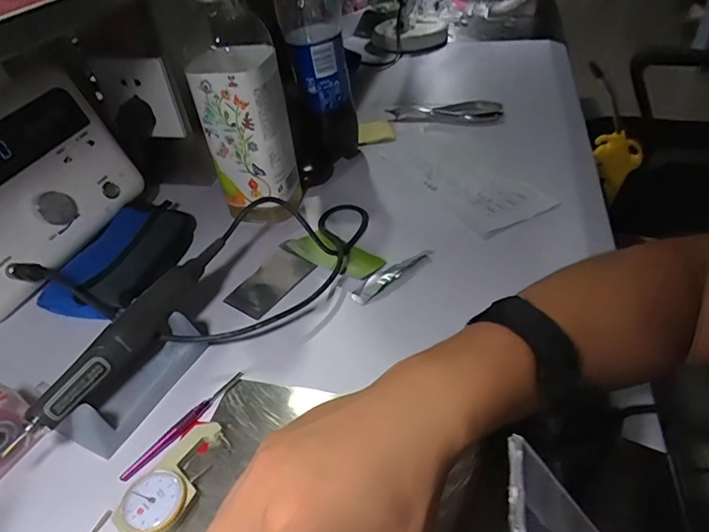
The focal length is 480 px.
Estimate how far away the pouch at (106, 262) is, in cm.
46.7
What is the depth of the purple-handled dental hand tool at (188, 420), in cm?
33.2
